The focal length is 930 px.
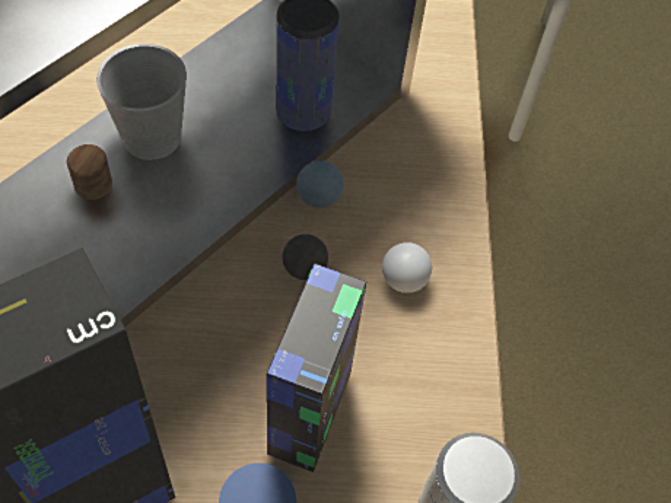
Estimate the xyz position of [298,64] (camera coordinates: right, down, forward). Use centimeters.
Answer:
(-3.2, -16.0, 79.3)

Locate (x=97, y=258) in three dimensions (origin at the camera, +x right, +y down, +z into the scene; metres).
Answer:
(-0.204, 0.006, 0.795)

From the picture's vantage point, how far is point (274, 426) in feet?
2.21

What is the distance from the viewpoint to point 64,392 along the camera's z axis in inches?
18.97

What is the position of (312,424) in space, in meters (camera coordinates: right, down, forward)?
(-0.016, 0.118, 0.645)

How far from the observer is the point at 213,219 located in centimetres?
82.2

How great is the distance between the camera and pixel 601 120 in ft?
6.99

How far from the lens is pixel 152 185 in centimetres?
83.6

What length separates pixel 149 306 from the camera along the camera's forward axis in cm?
79.4

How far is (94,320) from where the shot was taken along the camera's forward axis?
466mm

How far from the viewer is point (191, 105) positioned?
88.6cm

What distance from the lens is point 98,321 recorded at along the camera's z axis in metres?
0.47
